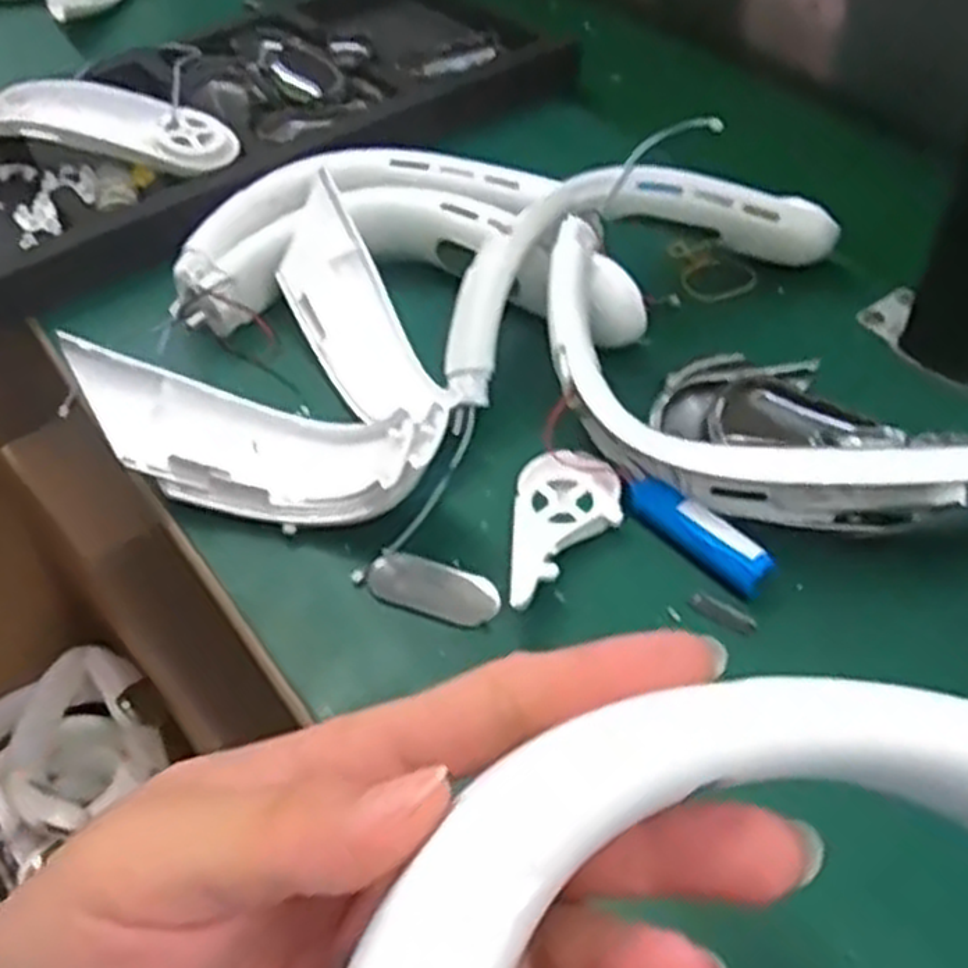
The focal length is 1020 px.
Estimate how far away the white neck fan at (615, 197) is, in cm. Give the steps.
Edges: (444, 375), (826, 211)
Real size ≈ 19.8 cm
Apparent size = sqrt((826 - 444)^2 + (375 - 211)^2) = 416 px
Distance = focal length * real size / apparent size = 1020 * 19.8 / 416 = 48.5 cm
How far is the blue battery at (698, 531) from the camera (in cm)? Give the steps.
Edges: (628, 481), (763, 583)
Real size ≈ 7.0 cm
Apparent size = sqrt((763 - 628)^2 + (583 - 481)^2) = 169 px
Distance = focal length * real size / apparent size = 1020 * 7.0 / 169 = 42.2 cm
